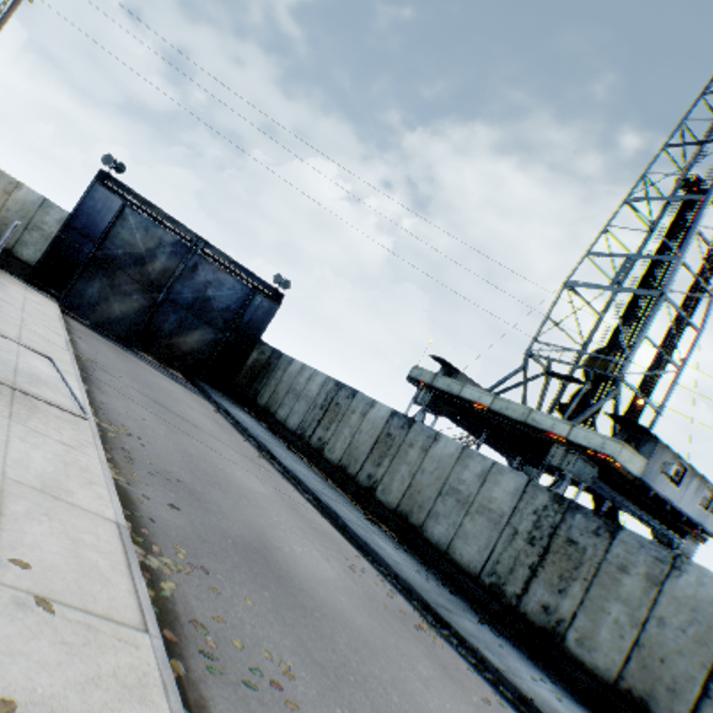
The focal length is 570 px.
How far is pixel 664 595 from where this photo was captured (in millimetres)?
12588

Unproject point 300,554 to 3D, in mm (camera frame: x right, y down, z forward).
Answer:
(-1087, 3519, 10561)

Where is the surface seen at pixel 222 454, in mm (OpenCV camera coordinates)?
(-3574, 2540, 14776)

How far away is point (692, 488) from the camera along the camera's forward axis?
27166 mm

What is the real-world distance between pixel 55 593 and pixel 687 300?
3558 centimetres

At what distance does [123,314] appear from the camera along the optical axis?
2561cm

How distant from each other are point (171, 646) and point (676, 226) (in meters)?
38.8

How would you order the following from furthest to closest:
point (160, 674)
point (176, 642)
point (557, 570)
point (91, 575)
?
point (557, 570) > point (176, 642) > point (91, 575) > point (160, 674)

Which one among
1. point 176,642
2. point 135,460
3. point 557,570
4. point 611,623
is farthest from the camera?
point 557,570

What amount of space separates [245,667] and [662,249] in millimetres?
37147

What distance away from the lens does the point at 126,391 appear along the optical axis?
14.9 meters

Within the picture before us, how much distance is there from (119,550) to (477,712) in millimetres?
5827

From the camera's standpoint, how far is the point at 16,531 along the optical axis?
15.5 ft

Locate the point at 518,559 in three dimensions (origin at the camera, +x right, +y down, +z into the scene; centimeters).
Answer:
(377, 484, 1500)

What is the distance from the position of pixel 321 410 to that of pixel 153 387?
25.6 ft

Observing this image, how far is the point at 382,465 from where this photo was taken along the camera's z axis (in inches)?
783

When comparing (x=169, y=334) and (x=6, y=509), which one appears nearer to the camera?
(x=6, y=509)

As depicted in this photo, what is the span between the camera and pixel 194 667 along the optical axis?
504 cm

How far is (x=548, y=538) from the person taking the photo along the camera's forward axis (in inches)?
580

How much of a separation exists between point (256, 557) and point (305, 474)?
10.5 m

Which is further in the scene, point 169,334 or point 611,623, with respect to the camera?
point 169,334

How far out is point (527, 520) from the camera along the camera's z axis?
50.2ft
